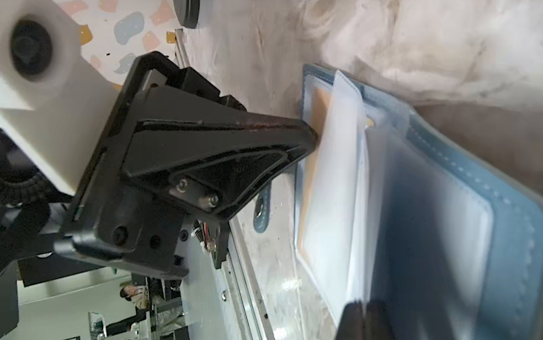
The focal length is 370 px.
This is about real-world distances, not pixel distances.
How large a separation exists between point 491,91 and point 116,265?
17.7cm

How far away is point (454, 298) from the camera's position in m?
0.084

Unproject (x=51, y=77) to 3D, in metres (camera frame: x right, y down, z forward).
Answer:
(-0.076, -0.033, 0.153)

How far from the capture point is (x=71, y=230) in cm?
18.3

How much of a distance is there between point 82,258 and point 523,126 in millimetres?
178

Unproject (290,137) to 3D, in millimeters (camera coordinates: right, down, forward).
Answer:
(9, -14, 168)

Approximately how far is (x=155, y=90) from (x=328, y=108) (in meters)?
0.086

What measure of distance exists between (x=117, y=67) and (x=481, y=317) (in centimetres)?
73.6

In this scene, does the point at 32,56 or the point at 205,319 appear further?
the point at 205,319

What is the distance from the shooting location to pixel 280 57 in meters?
0.235

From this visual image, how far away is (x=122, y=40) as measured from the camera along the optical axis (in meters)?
0.686

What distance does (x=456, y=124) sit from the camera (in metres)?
0.102

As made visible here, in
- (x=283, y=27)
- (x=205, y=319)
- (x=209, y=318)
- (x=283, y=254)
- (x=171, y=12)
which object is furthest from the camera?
(x=171, y=12)

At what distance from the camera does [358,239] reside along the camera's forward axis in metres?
0.122

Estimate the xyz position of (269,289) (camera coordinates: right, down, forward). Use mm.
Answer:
(2, 83, 307)

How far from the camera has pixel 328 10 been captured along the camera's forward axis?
6.59 inches

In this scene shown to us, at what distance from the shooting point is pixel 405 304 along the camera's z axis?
0.341 ft

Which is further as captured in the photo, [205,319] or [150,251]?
[205,319]

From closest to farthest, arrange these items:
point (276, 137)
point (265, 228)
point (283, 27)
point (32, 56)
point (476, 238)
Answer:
point (476, 238)
point (32, 56)
point (276, 137)
point (283, 27)
point (265, 228)

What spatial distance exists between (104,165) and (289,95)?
0.099 meters

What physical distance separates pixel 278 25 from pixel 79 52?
0.108 meters

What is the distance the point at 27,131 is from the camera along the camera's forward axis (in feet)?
0.542
